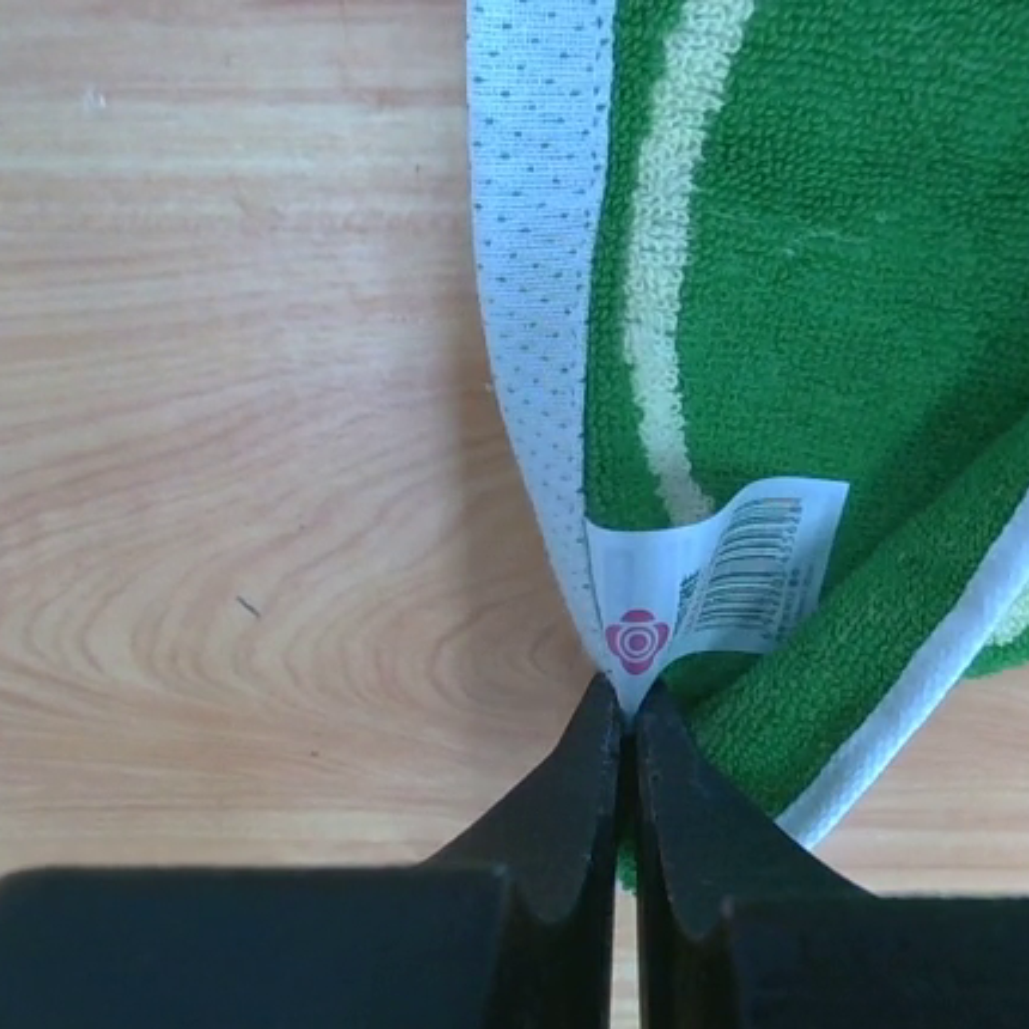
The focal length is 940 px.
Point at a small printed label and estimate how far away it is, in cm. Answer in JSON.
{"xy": [728, 580], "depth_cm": 13.7}
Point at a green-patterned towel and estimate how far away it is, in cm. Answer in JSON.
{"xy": [1020, 269], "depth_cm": 12.2}
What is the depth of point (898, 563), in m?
0.13
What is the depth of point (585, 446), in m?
0.13
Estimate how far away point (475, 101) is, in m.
0.11
